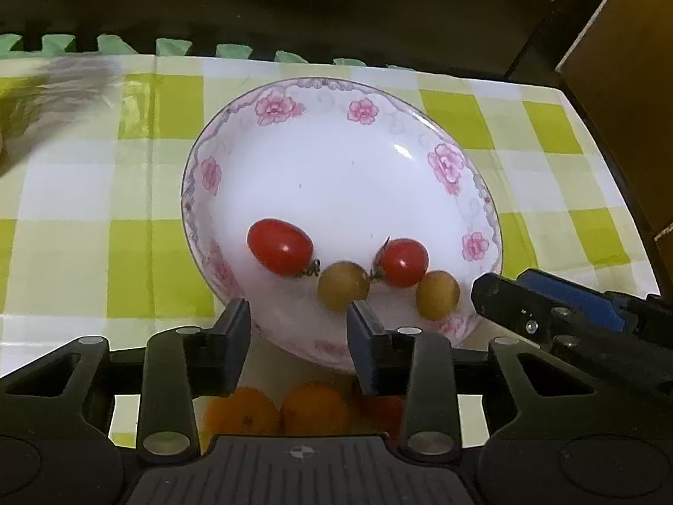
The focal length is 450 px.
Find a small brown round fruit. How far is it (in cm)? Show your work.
Position in the image: (437, 293)
Opposite edges: (438, 270), (438, 320)
Apparent size = 320 - 270 = 50 px
Actual size ≈ 2.6 cm
Depth = focal length * actual size / apparent size = 450 * 2.6 / 50 = 23.4 cm
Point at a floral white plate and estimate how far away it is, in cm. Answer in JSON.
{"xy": [344, 161], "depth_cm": 27.7}
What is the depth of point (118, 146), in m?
0.251
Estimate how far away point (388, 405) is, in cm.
19.3
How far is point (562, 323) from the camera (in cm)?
12.1
